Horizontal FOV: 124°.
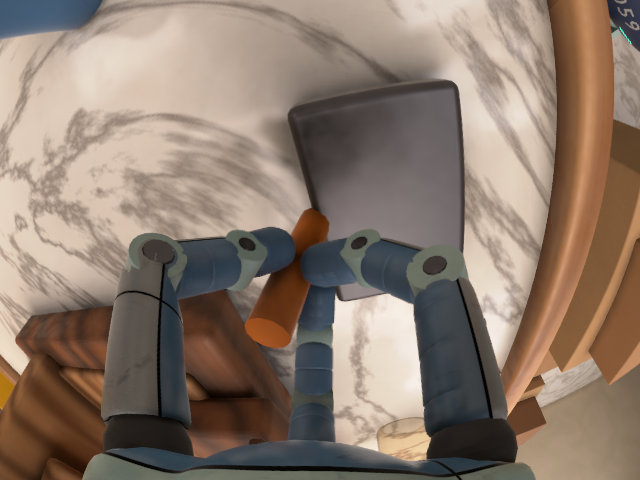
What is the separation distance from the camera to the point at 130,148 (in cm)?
16.4

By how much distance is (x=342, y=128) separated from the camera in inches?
5.30

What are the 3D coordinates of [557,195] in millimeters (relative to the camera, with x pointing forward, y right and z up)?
(174, 183, 34)

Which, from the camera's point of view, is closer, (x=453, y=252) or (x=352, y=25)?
(x=453, y=252)

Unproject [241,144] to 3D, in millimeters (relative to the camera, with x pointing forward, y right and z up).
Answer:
(167, -47, 57)

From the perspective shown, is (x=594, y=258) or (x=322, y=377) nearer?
(x=322, y=377)

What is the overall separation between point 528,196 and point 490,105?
0.08 m

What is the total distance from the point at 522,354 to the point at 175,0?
1.423 ft

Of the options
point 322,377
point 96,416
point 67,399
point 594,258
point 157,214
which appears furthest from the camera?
point 594,258

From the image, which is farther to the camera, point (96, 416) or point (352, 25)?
point (96, 416)

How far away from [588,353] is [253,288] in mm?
1325

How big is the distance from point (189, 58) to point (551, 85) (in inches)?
9.24

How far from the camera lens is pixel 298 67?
144 mm

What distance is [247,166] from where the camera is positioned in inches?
6.88

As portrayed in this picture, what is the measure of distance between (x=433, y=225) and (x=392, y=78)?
0.09m

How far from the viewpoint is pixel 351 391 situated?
316 mm

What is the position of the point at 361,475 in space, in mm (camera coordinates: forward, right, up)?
(23, 4, -23)

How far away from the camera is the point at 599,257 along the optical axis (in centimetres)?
61.3

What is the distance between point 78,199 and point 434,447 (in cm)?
26.7

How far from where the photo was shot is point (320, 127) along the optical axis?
13.4 centimetres

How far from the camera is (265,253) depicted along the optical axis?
10.3 centimetres

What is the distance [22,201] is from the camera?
0.582 feet

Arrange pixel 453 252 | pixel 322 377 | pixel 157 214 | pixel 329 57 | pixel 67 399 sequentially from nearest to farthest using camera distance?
1. pixel 453 252
2. pixel 322 377
3. pixel 329 57
4. pixel 157 214
5. pixel 67 399
